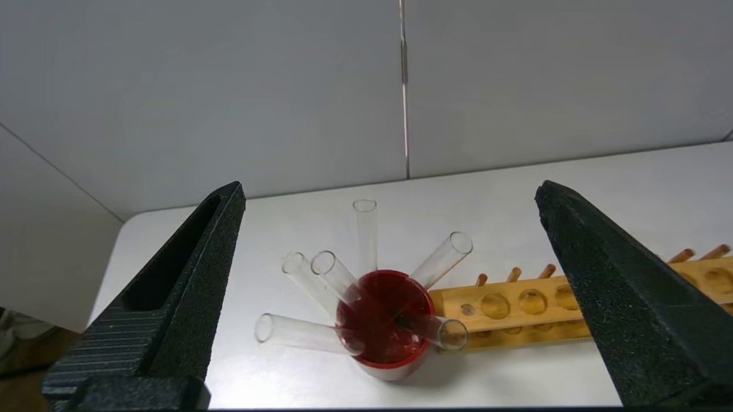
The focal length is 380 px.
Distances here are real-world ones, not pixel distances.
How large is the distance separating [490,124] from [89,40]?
390mm

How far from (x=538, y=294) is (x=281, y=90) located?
0.296 meters

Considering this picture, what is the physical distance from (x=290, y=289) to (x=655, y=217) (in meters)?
0.421

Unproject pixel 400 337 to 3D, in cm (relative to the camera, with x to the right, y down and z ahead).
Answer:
(2.9, 11.3, 32.5)

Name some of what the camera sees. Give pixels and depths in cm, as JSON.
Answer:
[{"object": "cup", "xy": [383, 325], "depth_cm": 33.3}]

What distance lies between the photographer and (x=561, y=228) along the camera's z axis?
10.8cm

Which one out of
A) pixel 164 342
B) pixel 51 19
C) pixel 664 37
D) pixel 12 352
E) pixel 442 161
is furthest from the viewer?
pixel 12 352

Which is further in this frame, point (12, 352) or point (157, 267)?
point (12, 352)

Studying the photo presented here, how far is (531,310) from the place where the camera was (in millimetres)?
307

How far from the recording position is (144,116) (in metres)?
0.382

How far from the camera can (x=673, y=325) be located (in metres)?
0.069

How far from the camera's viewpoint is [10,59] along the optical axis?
318mm

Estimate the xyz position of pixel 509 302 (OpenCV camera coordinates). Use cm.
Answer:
(11.6, 7.9, 30.8)

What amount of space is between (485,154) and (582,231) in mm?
384

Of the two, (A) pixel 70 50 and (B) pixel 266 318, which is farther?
(B) pixel 266 318

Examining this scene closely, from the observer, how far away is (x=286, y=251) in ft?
1.505

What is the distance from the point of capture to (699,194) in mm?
438

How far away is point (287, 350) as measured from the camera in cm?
39.5
